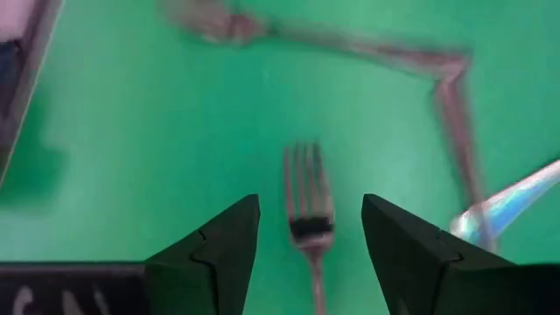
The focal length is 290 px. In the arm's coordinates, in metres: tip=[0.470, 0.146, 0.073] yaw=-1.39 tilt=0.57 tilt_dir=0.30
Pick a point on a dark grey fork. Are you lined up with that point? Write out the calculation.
Dark grey fork: pixel (308, 210)
Going straight down, the gripper lands at: (305, 210)
Error right in the image ~ 0.002 m
Error up in the image ~ 0.001 m
Image right, in the arm's axes = (cos(yaw), sin(yaw)) = (cos(-1.39), sin(-1.39)) = (0.180, -0.984)
Image up, in the arm's axes = (-sin(yaw), cos(yaw)) = (0.984, 0.180)
Move = error right * image right + error up * image up = 0.002 * (0.180, -0.984) + 0.001 * (0.984, 0.180) = (0.001, -0.002) m
Target = tip + move = (0.470, 0.146) + (0.001, -0.002) = (0.471, 0.144) m
Distance to move = sqrt(0.001**2 + (-0.002)**2) = 0.002 m
Lined up (within 0.02 m)? 0.002 < 0.02, so yes
